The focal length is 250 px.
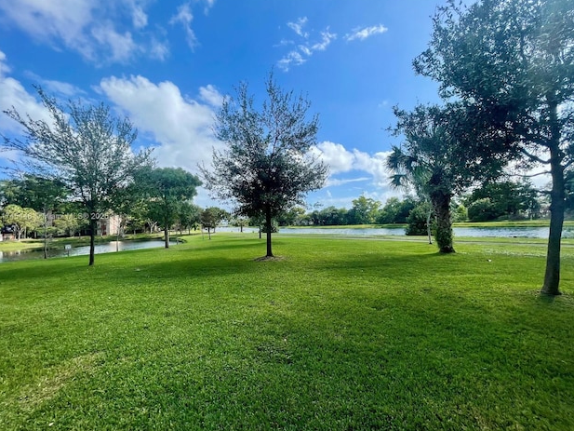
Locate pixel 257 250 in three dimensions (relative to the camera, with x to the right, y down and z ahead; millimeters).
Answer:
(-2168, 2573, 18191)

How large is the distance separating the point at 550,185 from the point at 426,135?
11.2ft

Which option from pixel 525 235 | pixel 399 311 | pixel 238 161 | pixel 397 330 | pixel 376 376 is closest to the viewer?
pixel 376 376

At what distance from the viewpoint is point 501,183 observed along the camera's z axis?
636cm

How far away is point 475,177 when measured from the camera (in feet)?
20.6

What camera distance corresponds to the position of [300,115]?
1277cm

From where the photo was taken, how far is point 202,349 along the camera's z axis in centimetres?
385

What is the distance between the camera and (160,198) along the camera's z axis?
83.4ft

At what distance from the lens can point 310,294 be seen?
6.68 meters

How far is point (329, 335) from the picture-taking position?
426cm

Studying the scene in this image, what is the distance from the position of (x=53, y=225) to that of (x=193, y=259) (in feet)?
160

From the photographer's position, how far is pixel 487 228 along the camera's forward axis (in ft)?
137

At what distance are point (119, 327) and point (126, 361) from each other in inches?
60.1

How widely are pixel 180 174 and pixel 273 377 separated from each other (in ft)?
98.0

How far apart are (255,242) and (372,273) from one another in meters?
19.1

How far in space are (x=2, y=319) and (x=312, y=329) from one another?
675 centimetres

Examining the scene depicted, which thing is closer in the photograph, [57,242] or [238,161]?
[238,161]

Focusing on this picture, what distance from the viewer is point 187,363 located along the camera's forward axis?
3.48 m

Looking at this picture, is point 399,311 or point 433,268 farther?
point 433,268

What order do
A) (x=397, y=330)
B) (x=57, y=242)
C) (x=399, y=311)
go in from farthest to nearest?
1. (x=57, y=242)
2. (x=399, y=311)
3. (x=397, y=330)

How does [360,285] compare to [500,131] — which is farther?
[360,285]

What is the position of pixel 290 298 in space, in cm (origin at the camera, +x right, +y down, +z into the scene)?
(9, 212, 639)

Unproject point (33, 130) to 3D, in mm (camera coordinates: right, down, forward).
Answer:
(-11043, -3674, 10944)
